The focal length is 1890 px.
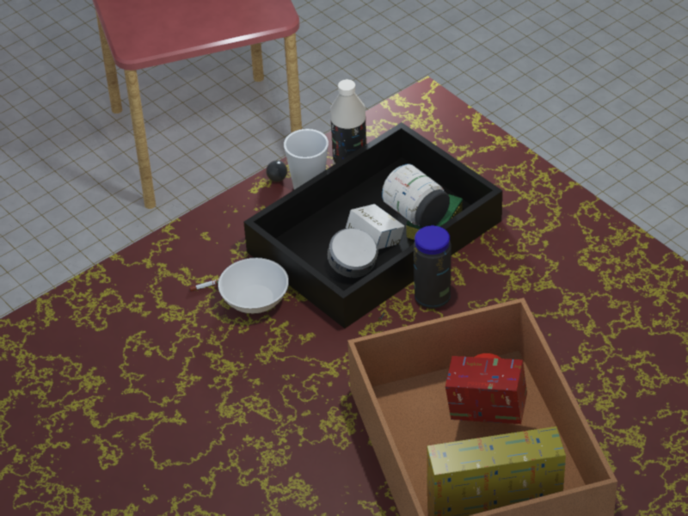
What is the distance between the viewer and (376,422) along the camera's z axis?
295.0cm

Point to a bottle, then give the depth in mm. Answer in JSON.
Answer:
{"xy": [347, 122], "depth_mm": 3405}

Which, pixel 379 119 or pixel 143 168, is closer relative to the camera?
pixel 379 119

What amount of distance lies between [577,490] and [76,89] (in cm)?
251.2

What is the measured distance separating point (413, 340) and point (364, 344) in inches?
3.33

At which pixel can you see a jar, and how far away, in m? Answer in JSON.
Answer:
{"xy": [432, 267], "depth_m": 3.163}

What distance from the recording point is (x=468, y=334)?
10.158 feet

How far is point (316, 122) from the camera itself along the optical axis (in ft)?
15.805

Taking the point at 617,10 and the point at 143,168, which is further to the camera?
the point at 617,10

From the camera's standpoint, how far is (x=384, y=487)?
297.0 cm

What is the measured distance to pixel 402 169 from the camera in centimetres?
331.3

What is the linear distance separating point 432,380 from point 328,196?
0.466 metres

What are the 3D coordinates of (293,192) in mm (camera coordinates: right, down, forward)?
(-89, -117, 3353)

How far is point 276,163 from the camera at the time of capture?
346.1 cm

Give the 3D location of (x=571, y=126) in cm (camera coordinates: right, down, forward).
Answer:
(57.4, -33.1, 476.9)

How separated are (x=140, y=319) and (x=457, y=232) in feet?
1.876

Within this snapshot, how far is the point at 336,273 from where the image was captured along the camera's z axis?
3307 millimetres

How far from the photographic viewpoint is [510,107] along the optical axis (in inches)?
190.17

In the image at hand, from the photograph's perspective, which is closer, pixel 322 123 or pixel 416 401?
pixel 416 401
